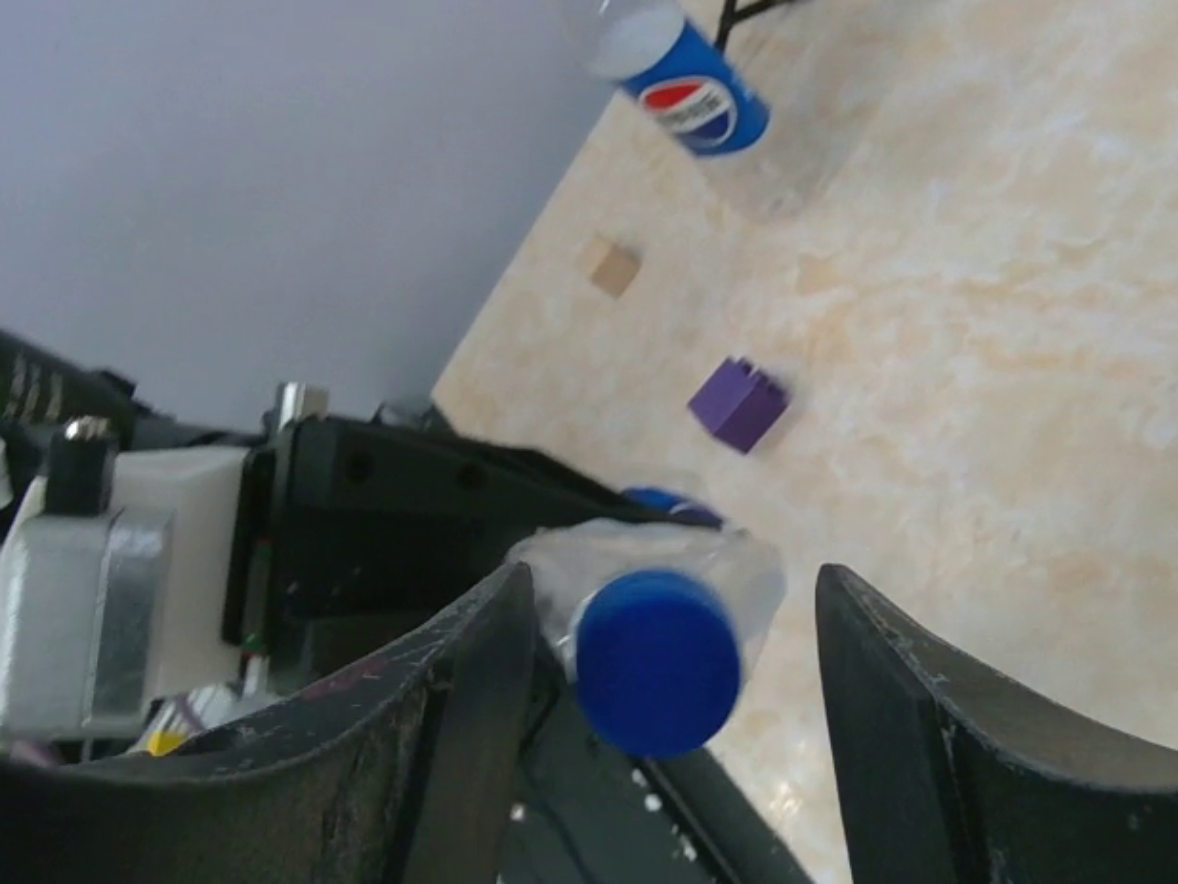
Query: With a dark bar growing down from the image's top, would the bottle at (648,48) stay uncovered longer than the purple cube at (739,401)?
Result: no
Query: If a loop walks image rows from top to bottom, which of the bottle at (648,48) or the purple cube at (739,401) does it hit first?
Result: the bottle
